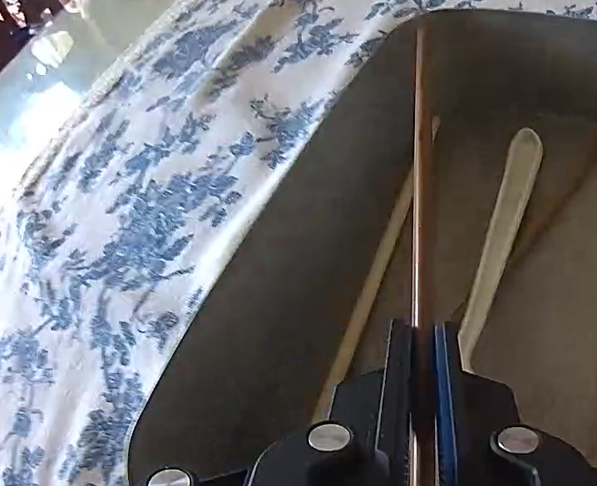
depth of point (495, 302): 6.5in
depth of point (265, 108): 11.1in
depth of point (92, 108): 15.4in
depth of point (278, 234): 6.6in
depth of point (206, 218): 10.0in
